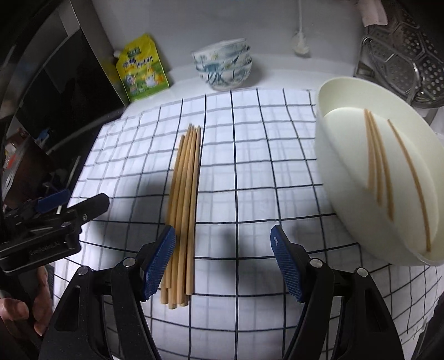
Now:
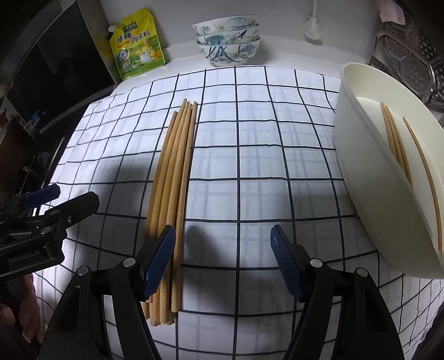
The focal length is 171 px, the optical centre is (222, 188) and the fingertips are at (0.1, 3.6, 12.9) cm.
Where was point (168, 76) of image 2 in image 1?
[174, 101]
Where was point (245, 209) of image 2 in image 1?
[241, 213]
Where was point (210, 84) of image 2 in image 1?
[211, 109]
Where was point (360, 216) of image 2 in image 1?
[337, 214]
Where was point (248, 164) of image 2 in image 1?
[243, 178]
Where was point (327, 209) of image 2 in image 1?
[309, 210]
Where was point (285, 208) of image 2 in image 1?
[273, 210]
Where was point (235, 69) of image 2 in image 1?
[231, 93]
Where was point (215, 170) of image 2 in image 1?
[217, 184]
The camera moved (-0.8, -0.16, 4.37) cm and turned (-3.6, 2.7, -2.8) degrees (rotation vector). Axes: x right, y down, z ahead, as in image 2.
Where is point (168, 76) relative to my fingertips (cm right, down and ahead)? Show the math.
Match in image 1: (174, 101)
Lens distortion: too large to triangulate
Depth ≈ 23.2 cm
Right of the camera ≈ -9.1 cm
Down from the camera ≈ -18.9 cm
Offset = (right, down, depth) - fingertips = (-9.1, -18.9, 23.2) - (0.1, 3.6, 12.9) = (-9.2, -22.5, 10.3) cm
Is that point where the fingertips would close? no
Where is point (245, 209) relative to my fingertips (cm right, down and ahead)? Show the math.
Match in image 1: (241, 213)
Lens distortion: small
Corrected for the turn = (241, 213) rotated by (3.6, -2.7, 2.8) degrees = (232, 203)
Disparity in x = 232 - 245 = -13 px
Pixels from centre = 232 - 222 = 10 px
Depth = (focal length · move right - pixels from centre · move ahead) / disparity = (171 · (-0.8) - 10 · 4.37) / (-13) = (-136.8 - 43.7) / (-13) = -180.5 / (-13) = 13.9 cm
Right of the camera = (x - centre x) · depth / focal length = (245 - 222) · 13.9 / 171 = 1.9 cm
Down from the camera = (y - centre y) · depth / focal length = (209 - 188) · 13.9 / 171 = 1.7 cm
Offset = (right, down, depth) - fingertips = (1.9, 1.7, 13.9) - (0.1, 3.6, 12.9) = (1.8, -1.9, 1.0) cm
Is that point where the fingertips would close? maybe
